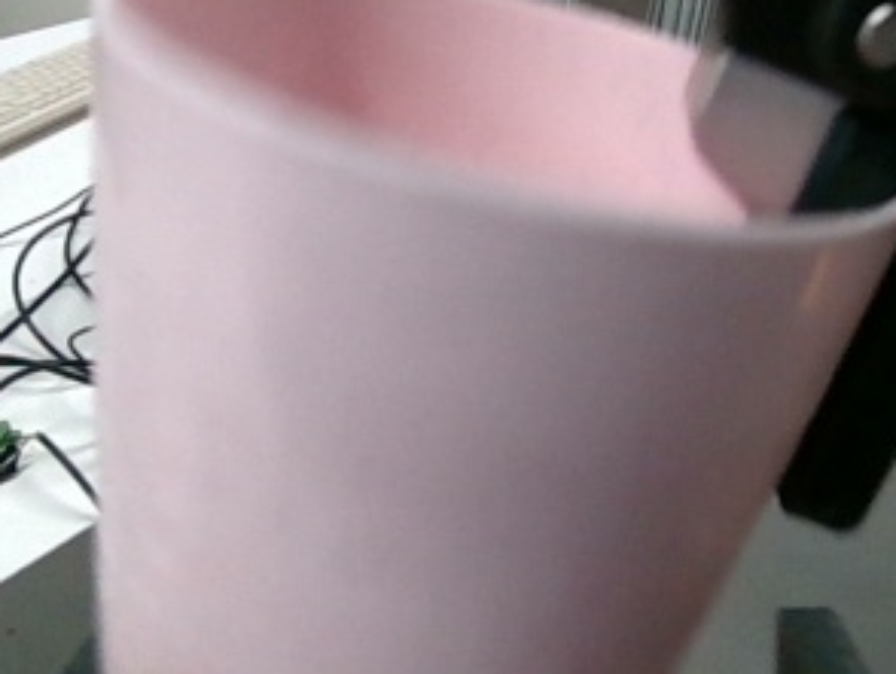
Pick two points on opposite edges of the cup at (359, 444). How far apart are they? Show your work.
True span: about 5.7 cm
Endpoints: (100, 438), (788, 455)
Apparent span = sqrt((788 - 100)^2 + (455 - 438)^2) = 688 px
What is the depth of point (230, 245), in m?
0.080
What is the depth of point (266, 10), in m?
0.122
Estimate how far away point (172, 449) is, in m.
0.091
